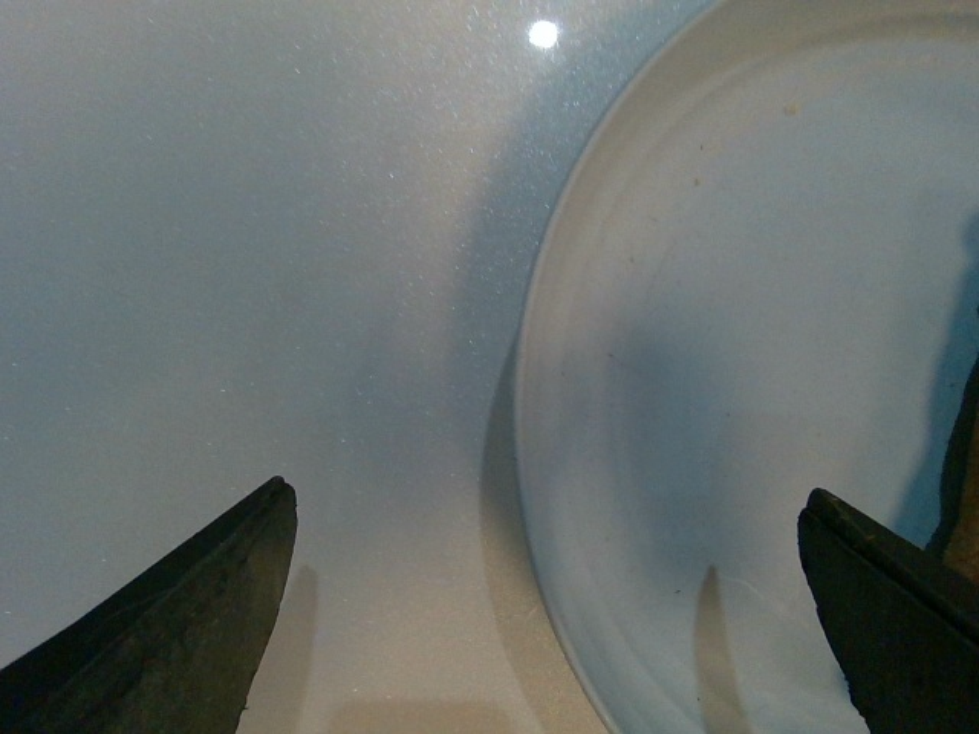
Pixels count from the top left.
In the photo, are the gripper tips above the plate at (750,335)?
No
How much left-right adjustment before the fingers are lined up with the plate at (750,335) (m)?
Right by 0.047 m
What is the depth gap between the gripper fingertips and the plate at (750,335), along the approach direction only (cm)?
3.9 cm
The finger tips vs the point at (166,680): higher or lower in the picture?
Higher
